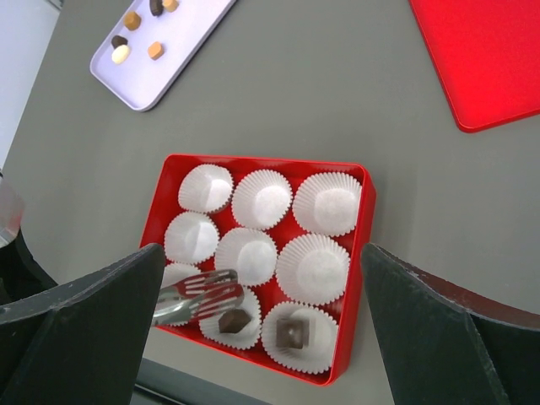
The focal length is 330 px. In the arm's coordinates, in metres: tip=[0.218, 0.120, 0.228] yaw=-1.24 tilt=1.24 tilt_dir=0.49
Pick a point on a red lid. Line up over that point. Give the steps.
Red lid: pixel (481, 59)
Going straight down, the gripper lands at: (345, 288)
Offset right in the picture ≈ 0.158 m
Offset up in the picture ≈ 0.229 m
Picture right, in the arm's axes = (cos(yaw), sin(yaw)) = (cos(-1.24), sin(-1.24)) = (0.325, -0.946)
Picture up, in the arm's axes = (-sin(yaw), cos(yaw)) = (0.946, 0.325)
Move = offset right × picture right + offset up × picture up = 0.158 × (0.325, -0.946) + 0.229 × (0.946, 0.325) = (0.268, -0.075) m
New position = tip + move = (0.218, 0.120) + (0.268, -0.075) = (0.486, 0.045) m
Length of the move = √(0.268² + (-0.075)²) = 0.278 m
Lined up before moving (within 0.02 m)? 0.278 ≥ 0.02, so no
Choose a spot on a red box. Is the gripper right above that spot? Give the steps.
Red box: pixel (270, 160)
Going straight down, the gripper lands at: (345, 288)
Offset right in the picture ≈ -0.066 m
Offset up in the picture ≈ 0.135 m
Picture right, in the arm's axes = (cos(yaw), sin(yaw)) = (cos(-1.24), sin(-1.24)) = (0.325, -0.946)
Picture up, in the arm's axes = (-sin(yaw), cos(yaw)) = (0.946, 0.325)
Move = offset right × picture right + offset up × picture up = -0.066 × (0.325, -0.946) + 0.135 × (0.946, 0.325) = (0.106, 0.106) m
New position = tip + move = (0.218, 0.120) + (0.106, 0.106) = (0.324, 0.226) m
Length of the move = √(0.106² + 0.106²) = 0.150 m
Lined up (within 0.02 m)? 0.150 ≥ 0.02, so no
